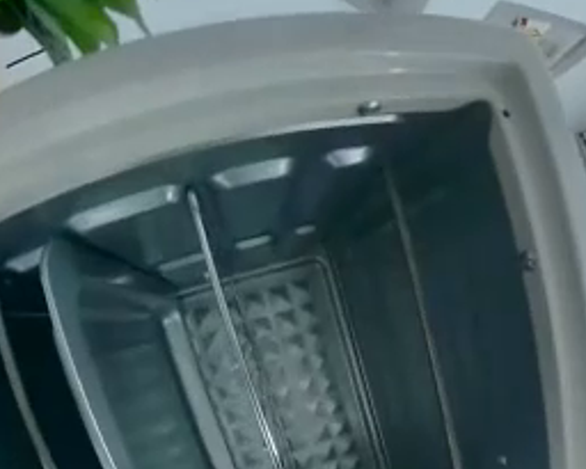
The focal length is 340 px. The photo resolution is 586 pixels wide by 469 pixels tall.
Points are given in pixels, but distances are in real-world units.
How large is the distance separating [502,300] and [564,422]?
2.21 inches

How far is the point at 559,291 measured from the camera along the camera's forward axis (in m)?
0.102

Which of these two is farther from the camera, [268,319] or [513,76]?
[268,319]

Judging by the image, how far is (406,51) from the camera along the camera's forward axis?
0.113m

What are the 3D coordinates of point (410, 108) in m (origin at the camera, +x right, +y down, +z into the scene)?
(0.038, -0.044, 0.116)

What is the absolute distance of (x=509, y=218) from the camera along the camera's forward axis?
0.119m

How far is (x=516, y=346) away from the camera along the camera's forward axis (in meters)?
0.119

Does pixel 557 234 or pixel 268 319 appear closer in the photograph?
pixel 557 234

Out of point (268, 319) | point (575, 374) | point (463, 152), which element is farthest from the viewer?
point (268, 319)

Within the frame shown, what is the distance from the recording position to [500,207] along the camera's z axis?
0.122 metres

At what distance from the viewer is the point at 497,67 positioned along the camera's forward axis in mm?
110

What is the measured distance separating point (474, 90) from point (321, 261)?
19.8 centimetres

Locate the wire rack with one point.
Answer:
(259, 415)

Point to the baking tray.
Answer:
(122, 367)

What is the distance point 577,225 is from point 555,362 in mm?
52

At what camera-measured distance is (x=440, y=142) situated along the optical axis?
0.133 meters

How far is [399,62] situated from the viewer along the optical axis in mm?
116

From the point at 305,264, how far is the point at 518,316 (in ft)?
0.617

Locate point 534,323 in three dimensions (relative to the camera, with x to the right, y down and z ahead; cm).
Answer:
(9.2, 2.9, 11.0)
